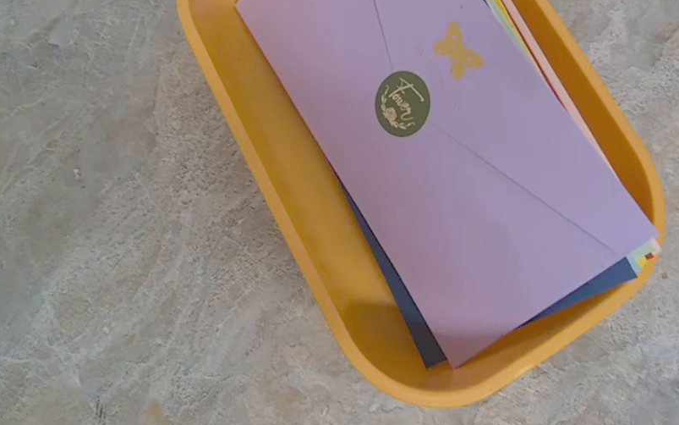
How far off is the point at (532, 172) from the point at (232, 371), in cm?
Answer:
17.2 centimeters.
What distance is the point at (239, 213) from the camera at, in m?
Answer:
0.310 meters.
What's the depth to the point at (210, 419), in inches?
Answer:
11.6 inches.
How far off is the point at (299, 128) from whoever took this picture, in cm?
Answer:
31.1 centimeters.
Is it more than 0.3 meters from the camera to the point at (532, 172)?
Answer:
Nope.
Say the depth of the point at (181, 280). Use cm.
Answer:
30.5 centimeters.
